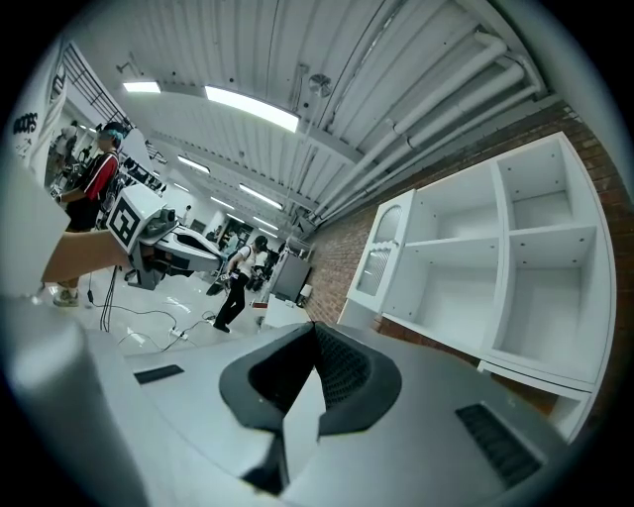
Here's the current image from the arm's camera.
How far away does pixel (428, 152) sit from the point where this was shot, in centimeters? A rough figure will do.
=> 88 centimeters
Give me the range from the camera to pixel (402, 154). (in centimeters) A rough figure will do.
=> 101 centimeters
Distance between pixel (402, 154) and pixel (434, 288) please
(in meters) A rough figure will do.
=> 1.09 meters
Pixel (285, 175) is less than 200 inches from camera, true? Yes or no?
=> Yes
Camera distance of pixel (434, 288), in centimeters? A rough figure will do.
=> 60 centimeters
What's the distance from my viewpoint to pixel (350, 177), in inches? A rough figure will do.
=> 63 inches
